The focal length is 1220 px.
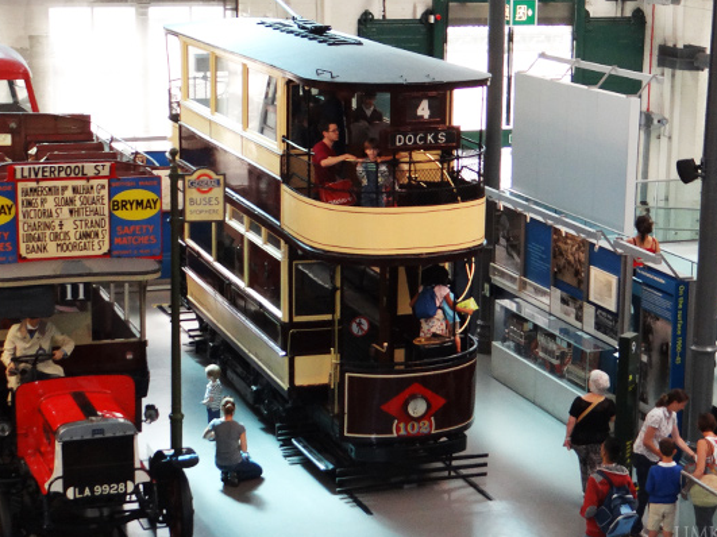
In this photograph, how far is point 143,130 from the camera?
2167cm

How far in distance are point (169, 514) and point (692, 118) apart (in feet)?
57.8

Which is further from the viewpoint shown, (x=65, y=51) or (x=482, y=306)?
(x=65, y=51)

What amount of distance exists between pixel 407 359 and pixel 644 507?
9.13ft

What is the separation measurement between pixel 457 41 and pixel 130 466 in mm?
15991

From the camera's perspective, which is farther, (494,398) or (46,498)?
(494,398)

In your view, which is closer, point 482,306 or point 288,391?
point 288,391

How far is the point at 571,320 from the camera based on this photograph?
45.5 ft

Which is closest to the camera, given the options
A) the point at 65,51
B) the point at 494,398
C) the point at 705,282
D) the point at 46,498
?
the point at 46,498

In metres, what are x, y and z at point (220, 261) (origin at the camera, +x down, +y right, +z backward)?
(-0.09, -1.66, -14.71)

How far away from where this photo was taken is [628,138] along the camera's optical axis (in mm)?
13703

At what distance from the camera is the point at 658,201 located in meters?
20.4

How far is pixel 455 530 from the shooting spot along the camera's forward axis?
36.0 ft

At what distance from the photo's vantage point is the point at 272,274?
1285 centimetres

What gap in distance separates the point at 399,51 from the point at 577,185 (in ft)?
11.7

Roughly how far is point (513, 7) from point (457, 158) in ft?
38.6

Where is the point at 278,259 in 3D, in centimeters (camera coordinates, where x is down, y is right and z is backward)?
(-9, -82, -1254)

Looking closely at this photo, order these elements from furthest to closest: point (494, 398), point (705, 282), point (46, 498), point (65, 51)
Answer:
point (65, 51), point (494, 398), point (705, 282), point (46, 498)

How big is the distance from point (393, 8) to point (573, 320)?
10956 mm

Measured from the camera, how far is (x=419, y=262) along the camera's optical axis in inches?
440

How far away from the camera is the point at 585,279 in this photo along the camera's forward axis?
1350 centimetres

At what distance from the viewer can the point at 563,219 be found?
1394cm

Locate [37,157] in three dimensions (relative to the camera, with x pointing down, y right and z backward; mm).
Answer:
(-1177, -3396, -12868)
